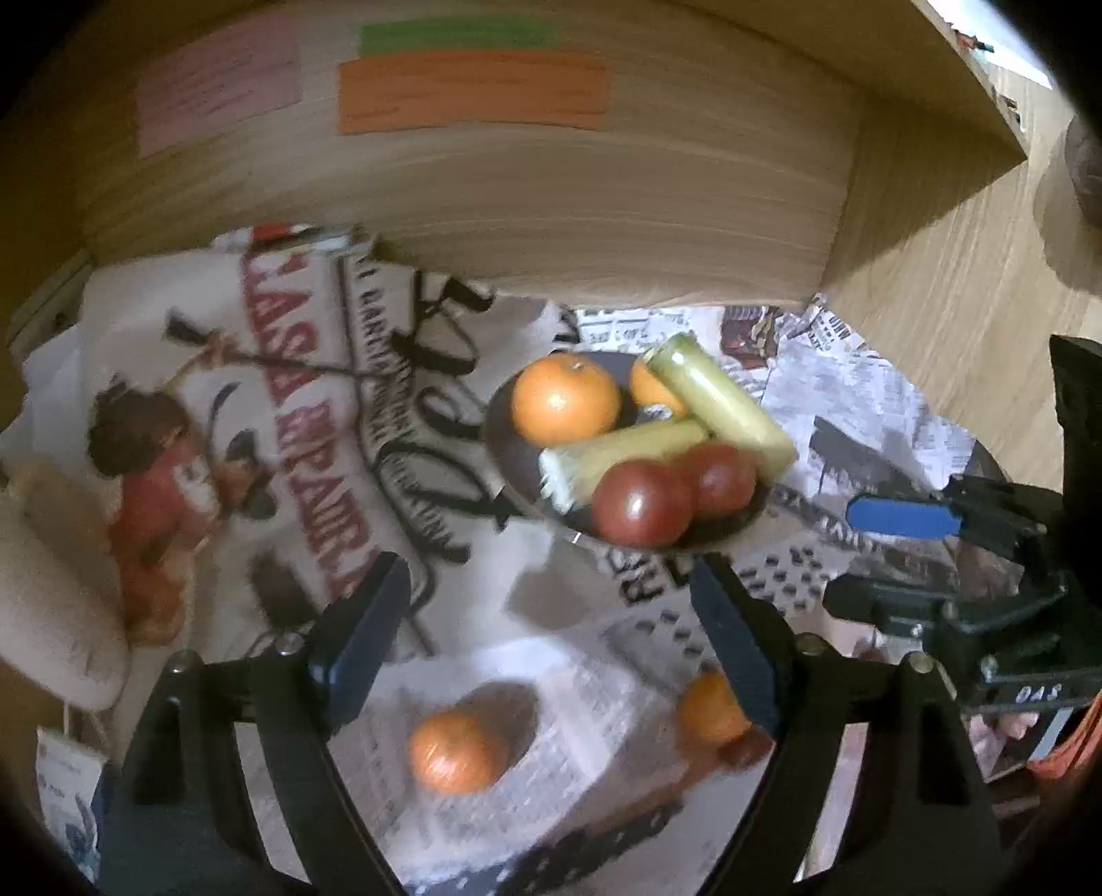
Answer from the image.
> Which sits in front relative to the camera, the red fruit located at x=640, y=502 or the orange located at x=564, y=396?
red fruit
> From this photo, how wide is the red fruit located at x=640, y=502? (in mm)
50
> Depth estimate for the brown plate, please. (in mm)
252
